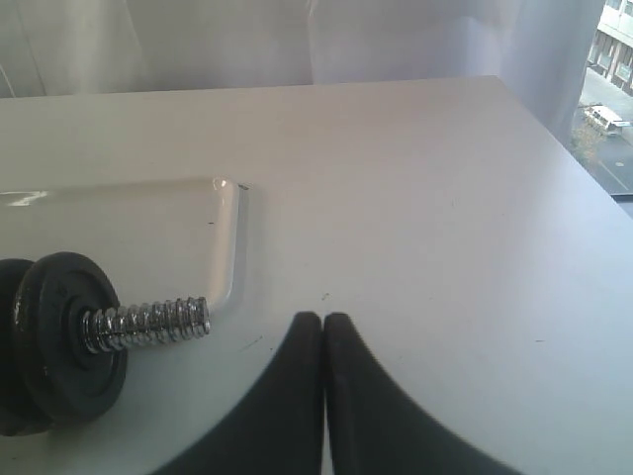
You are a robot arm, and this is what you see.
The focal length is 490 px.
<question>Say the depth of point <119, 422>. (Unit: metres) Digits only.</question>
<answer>0.303</answer>
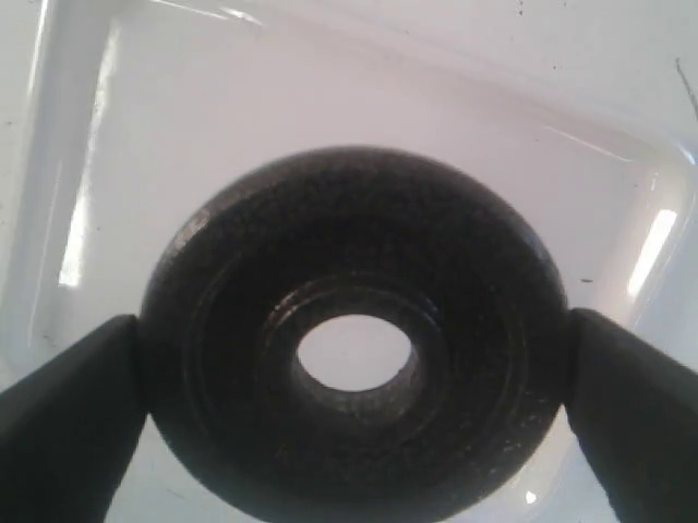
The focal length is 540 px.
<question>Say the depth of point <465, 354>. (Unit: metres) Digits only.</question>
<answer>0.101</answer>
